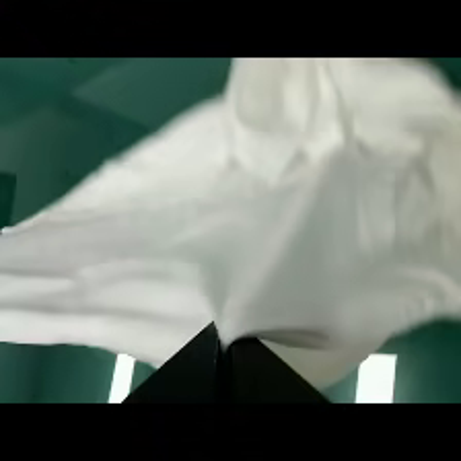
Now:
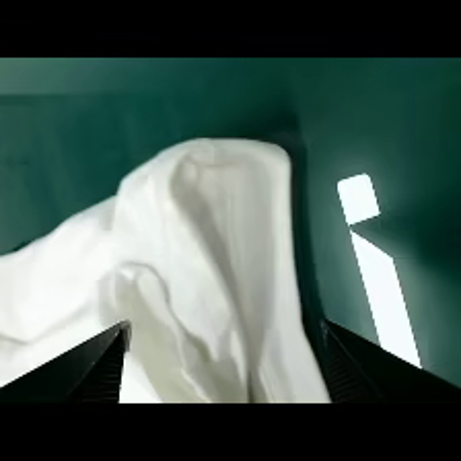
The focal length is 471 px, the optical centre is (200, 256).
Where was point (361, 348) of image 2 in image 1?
on the gripper
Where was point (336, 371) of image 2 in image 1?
on the gripper
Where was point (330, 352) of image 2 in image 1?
on the gripper
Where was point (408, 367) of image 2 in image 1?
on the gripper
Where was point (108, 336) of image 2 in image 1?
on the gripper
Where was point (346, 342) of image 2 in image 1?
on the gripper
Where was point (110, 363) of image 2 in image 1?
on the gripper
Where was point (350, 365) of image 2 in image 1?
on the gripper
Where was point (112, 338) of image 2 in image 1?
on the gripper
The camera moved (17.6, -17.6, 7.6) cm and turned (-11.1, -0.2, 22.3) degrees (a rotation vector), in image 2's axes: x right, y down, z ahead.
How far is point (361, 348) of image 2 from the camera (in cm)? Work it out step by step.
Same point in image 1: it moves with the camera, so can't triangulate
Estimated depth ≈ 13.7 cm
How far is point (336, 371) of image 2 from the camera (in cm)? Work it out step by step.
Same point in image 1: it moves with the camera, so can't triangulate
Estimated depth ≈ 14.8 cm
